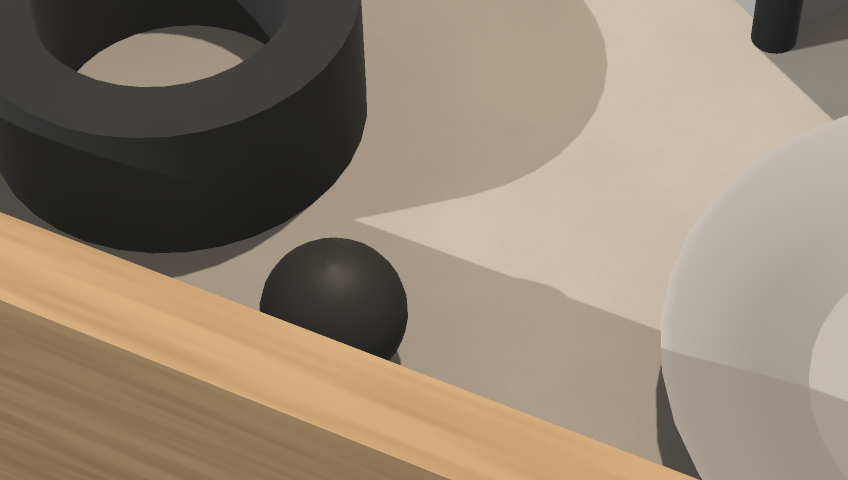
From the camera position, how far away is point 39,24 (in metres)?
0.60

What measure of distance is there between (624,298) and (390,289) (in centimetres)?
7.5

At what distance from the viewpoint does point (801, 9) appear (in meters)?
0.63

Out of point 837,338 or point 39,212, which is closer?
point 837,338

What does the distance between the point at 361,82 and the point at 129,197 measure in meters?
0.08

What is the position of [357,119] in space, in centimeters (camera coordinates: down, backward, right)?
(-3.6, -60.5, -2.0)

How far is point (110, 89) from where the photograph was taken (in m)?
0.56

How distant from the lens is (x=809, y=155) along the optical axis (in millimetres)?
580

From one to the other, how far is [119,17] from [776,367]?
23.5 cm

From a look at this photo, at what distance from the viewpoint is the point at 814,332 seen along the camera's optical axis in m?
0.56

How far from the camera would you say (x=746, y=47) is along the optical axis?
0.64 meters

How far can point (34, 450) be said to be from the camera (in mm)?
455

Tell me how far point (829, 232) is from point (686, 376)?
0.07 m

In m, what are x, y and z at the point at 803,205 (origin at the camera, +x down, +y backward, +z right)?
(-0.010, -0.574, 0.107)

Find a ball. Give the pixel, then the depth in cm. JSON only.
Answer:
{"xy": [340, 294], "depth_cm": 52.6}

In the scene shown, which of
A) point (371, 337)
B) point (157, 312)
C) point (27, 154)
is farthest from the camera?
point (27, 154)

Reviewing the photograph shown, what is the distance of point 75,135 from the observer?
55.4 cm

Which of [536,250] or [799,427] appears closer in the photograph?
[799,427]
